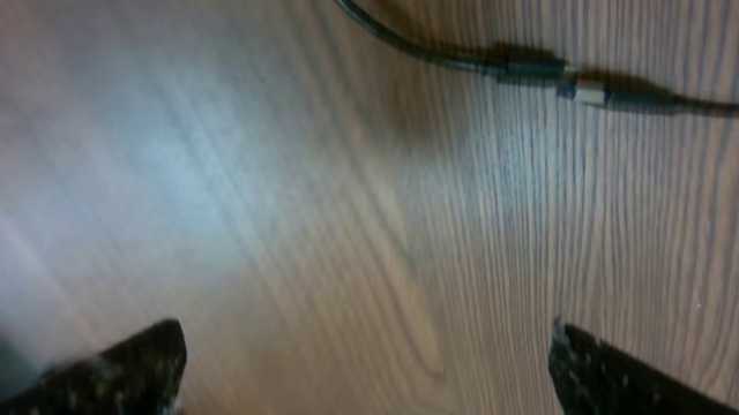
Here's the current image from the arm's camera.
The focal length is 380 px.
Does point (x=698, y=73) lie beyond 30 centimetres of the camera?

No

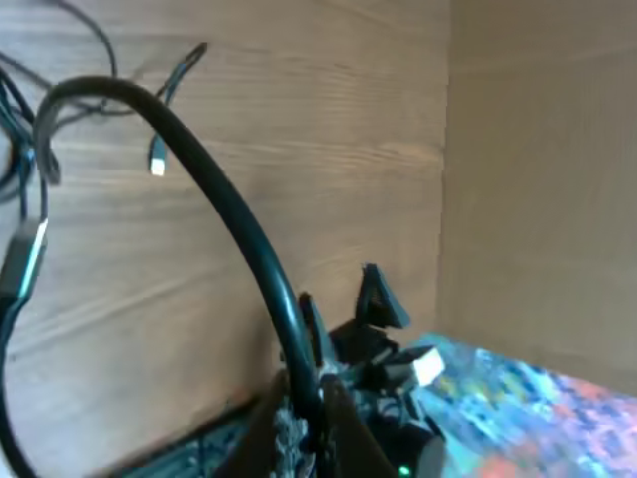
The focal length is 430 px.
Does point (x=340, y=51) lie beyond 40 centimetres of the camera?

Yes

